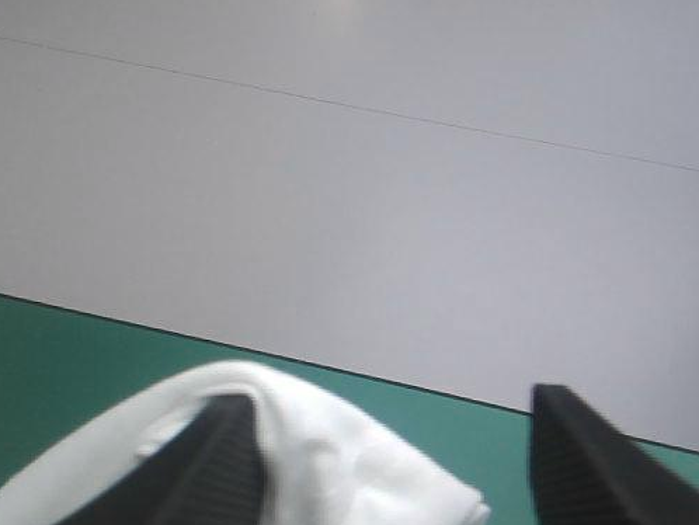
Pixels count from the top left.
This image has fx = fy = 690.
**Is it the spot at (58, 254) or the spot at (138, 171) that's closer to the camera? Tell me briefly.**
The spot at (58, 254), by the look of it.

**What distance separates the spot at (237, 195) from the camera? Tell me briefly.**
Approximately 473 mm.

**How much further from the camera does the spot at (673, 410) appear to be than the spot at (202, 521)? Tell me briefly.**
271 mm.

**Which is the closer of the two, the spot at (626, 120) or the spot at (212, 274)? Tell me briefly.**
The spot at (212, 274), it seems.

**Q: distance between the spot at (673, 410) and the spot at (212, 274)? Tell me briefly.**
That's roughly 267 mm.

